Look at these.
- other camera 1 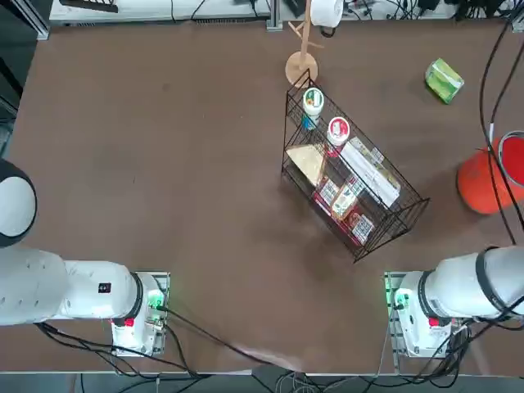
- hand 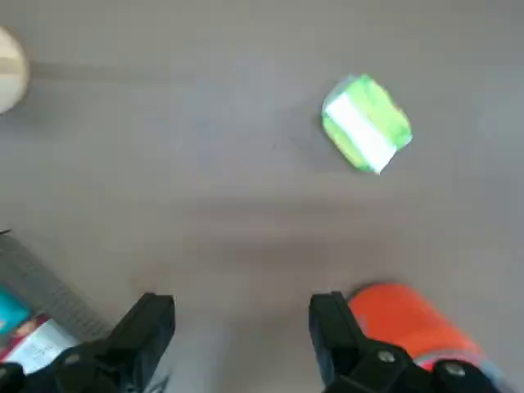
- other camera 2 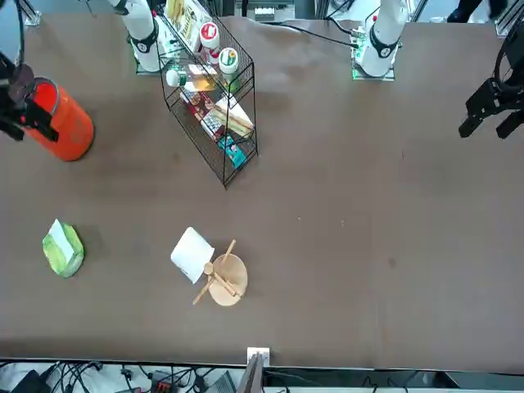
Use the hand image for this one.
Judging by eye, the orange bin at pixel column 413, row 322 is 46 cm from the camera.
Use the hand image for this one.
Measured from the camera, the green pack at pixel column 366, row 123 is 50 cm away.
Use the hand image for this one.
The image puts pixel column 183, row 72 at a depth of 53 cm.
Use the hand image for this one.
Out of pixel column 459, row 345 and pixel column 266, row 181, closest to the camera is pixel column 459, row 345.
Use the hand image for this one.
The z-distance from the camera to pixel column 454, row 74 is 55 cm.
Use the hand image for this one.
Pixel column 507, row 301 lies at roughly 62 cm from the camera.
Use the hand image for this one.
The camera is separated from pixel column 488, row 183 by 58 cm.
